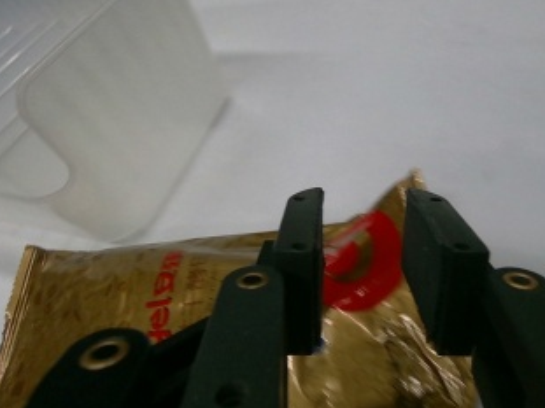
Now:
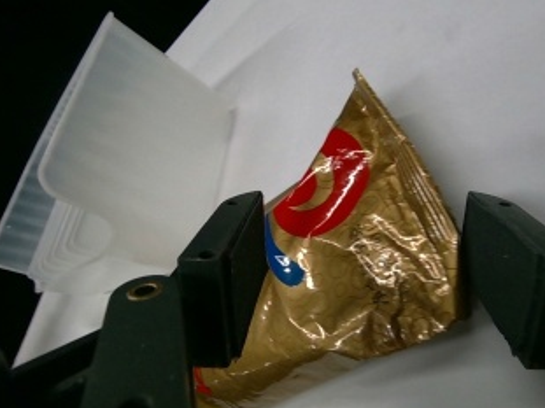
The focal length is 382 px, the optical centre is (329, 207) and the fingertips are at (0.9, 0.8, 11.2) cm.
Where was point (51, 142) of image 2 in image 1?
[49, 56]
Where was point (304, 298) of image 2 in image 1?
[319, 370]
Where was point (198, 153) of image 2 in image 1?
[182, 128]
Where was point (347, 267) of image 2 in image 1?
[372, 356]
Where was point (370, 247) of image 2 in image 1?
[398, 347]
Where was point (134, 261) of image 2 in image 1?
[58, 216]
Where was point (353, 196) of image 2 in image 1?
[385, 288]
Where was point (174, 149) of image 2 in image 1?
[163, 115]
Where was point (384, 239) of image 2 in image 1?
[413, 344]
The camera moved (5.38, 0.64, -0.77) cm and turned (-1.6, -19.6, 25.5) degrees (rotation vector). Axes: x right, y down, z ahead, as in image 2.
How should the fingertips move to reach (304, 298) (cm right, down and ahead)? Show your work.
Match in image 1: (319, 370)
Lens distortion: small
With the camera's turn undone = (319, 370) rotated by (1.6, 19.6, -25.5) degrees = (525, 328)
Disparity in x = 525 - 304 = 221 px
Pixels from centre = 525 - 329 = 196 px
Depth = (focal length · move right - pixels from centre · move ahead) / disparity = (382 · 5.38 - 196 · (-0.77)) / 221 = (2055.16 - (-150.92)) / 221 = 2206.08 / 221 = 10.0 cm
Right of the camera = (x - centre x) · depth / focal length = (304 - 329) · 10.0 / 382 = -0.7 cm
Down from the camera = (y - centre y) · depth / focal length = (298 - 207) · 10.0 / 382 = 2.4 cm
Offset = (right, down, depth) - fingertips = (-0.7, 2.4, 10.0) - (0.9, 0.8, 11.2) = (-1.6, 1.6, -1.2) cm
If I closed now, would that point be between the fingertips? maybe
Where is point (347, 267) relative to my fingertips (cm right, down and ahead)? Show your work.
Match in image 1: (372, 356)
Lens distortion: small
With the camera's turn undone = (372, 356) rotated by (1.6, 19.6, -25.5) degrees = (579, 295)
Disparity in x = 579 - 347 = 232 px
Pixels from centre = 579 - 329 = 250 px
Depth = (focal length · move right - pixels from centre · move ahead) / disparity = (382 · 5.38 - 250 · (-0.77)) / 232 = (2055.16 - (-192.5)) / 232 = 2247.66 / 232 = 9.7 cm
Right of the camera = (x - centre x) · depth / focal length = (347 - 329) · 9.7 / 382 = 0.5 cm
Down from the camera = (y - centre y) · depth / focal length = (267 - 207) · 9.7 / 382 = 1.5 cm
Offset = (right, down, depth) - fingertips = (0.5, 1.5, 9.7) - (0.9, 0.8, 11.2) = (-0.4, 0.7, -1.5) cm
If I closed now, would that point be between the fingertips? yes
